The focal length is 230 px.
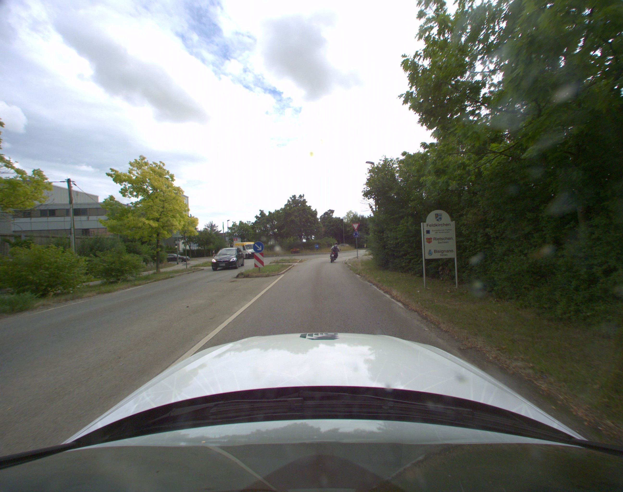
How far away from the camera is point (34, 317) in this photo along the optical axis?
6084 millimetres

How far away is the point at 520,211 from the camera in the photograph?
18.1ft

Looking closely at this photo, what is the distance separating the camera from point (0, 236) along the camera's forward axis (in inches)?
525

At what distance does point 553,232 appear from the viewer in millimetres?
4628

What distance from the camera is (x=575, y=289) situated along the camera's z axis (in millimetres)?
4135

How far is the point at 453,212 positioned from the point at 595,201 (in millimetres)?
6603

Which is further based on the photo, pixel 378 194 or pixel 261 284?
pixel 378 194

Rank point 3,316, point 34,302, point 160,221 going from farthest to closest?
point 160,221 > point 34,302 > point 3,316

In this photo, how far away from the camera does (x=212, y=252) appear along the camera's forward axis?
172 feet

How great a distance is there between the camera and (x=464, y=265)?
8.13 meters

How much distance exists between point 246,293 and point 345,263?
1159 centimetres

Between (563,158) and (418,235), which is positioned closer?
(563,158)

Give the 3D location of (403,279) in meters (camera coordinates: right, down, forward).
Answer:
(3.60, 1.41, 9.55)

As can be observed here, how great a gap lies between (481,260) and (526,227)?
5.97ft

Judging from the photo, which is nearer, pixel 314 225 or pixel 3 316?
pixel 3 316

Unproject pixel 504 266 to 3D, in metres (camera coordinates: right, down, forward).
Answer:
(4.56, 0.53, 5.63)

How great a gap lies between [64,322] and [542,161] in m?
10.6

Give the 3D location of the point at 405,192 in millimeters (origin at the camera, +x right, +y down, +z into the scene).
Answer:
(3924, -2272, 10189)

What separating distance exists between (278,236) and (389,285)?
1469 inches

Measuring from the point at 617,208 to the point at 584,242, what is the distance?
684mm

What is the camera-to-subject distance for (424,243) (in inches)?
304

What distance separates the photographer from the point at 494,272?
633 centimetres

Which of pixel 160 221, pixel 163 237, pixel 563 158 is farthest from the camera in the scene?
pixel 163 237
